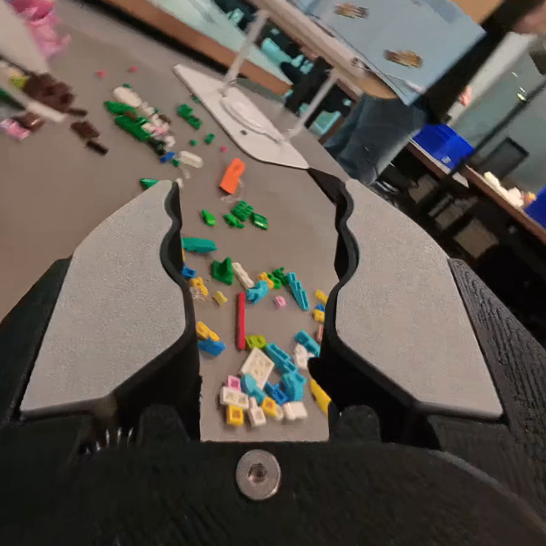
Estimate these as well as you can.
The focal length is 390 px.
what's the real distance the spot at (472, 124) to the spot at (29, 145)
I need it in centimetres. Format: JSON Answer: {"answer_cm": 422.0}
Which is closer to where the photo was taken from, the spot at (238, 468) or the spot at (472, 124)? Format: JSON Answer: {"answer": "spot at (238, 468)"}
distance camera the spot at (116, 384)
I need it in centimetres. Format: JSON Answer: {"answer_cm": 6.6}
